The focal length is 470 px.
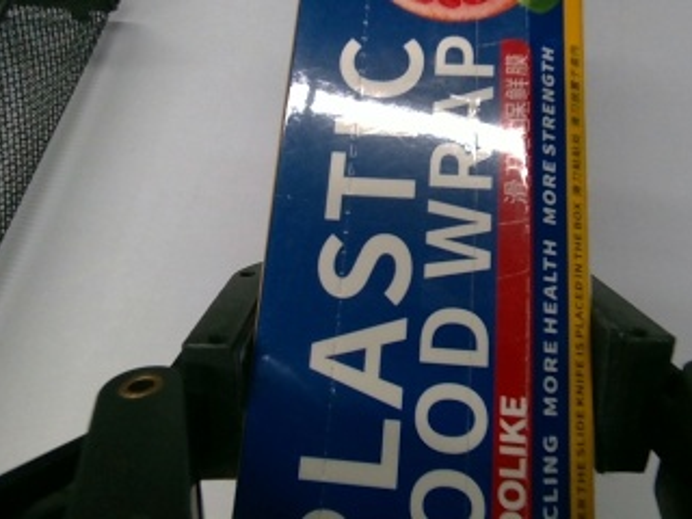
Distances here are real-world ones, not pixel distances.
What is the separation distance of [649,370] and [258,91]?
0.736ft

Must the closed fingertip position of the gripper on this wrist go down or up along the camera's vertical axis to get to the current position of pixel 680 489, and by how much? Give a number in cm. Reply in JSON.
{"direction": "down", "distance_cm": 2.5}

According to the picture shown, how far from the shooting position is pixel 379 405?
0.242ft

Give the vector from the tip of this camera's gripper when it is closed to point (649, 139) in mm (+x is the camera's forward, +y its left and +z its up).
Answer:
(90, -121, 62)

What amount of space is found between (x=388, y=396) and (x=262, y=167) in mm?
176

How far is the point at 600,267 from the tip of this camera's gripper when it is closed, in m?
0.12

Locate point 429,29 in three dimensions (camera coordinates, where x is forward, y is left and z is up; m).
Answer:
(0.089, -0.016, 0.044)

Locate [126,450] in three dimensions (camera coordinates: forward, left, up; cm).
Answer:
(5.7, 2.6, -2.3)

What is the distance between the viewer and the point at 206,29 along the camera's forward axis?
26.7 centimetres

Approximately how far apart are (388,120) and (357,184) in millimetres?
14

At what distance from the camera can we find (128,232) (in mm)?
232

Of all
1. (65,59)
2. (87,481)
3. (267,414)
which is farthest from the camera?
(65,59)

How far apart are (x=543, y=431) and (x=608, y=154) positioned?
0.17 m

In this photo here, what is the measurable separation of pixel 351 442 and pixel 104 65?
0.910ft

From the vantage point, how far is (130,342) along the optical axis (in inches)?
8.39

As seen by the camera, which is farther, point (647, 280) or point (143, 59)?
point (143, 59)

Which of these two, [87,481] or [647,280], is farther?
[647,280]

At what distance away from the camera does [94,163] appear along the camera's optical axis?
249mm

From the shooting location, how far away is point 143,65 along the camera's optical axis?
26.5 centimetres

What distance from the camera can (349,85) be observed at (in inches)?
3.48

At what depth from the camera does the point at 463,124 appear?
0.08 m

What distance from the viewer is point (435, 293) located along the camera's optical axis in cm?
7.6

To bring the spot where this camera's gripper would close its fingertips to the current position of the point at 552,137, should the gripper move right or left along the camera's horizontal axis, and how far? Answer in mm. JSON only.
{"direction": "right", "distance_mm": 23}

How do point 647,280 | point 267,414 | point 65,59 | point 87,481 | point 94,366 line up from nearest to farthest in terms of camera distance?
point 87,481, point 267,414, point 647,280, point 94,366, point 65,59

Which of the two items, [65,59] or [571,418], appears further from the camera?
[65,59]

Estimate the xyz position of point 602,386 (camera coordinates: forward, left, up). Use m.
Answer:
(0.073, -0.041, -0.020)

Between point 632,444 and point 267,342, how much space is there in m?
0.06
